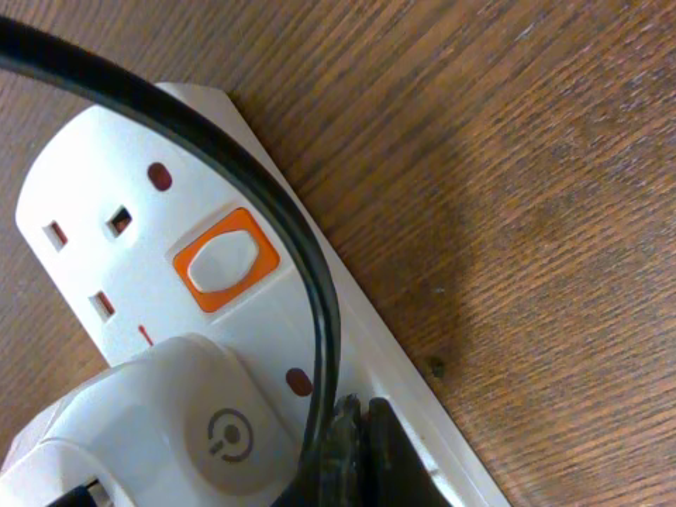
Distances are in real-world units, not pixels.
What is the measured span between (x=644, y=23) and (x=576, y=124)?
0.065ft

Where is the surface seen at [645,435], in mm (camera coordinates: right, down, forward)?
(66, 39, 93)

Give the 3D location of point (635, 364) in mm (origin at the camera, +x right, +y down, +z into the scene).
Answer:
(62, 23, 91)

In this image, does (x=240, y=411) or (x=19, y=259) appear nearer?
(x=240, y=411)

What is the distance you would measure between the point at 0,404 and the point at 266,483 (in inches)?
7.46

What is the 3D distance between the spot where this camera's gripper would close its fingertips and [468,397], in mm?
30

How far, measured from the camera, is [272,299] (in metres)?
0.099

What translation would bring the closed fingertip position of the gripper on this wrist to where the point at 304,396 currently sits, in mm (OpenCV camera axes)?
(-13, -4, 4)

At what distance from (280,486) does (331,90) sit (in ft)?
0.280

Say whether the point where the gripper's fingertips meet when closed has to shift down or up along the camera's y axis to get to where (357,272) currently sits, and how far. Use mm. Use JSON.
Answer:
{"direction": "up", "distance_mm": 30}

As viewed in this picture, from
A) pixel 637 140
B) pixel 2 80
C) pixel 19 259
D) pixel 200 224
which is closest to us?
pixel 637 140

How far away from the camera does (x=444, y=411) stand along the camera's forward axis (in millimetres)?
111

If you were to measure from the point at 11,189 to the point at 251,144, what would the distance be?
0.373 feet

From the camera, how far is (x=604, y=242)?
8.9cm

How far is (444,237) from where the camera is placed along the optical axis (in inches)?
4.06

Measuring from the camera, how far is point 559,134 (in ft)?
0.288

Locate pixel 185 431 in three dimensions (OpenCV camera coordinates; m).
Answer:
(-0.026, 0.030, 0.079)

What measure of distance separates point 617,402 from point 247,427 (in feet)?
0.256

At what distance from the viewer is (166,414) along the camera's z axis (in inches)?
3.11

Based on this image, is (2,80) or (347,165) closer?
(347,165)

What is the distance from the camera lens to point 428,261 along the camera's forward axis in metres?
0.106

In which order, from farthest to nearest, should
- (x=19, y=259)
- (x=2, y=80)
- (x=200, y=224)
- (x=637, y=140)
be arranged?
(x=19, y=259) > (x=2, y=80) > (x=200, y=224) > (x=637, y=140)

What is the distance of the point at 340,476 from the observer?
6.2 centimetres

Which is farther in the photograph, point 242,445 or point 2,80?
point 2,80

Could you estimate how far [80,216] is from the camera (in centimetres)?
11.6

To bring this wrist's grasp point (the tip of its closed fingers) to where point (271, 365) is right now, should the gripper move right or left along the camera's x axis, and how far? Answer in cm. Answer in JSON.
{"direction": "left", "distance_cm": 2.0}

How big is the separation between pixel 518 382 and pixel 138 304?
93 millimetres
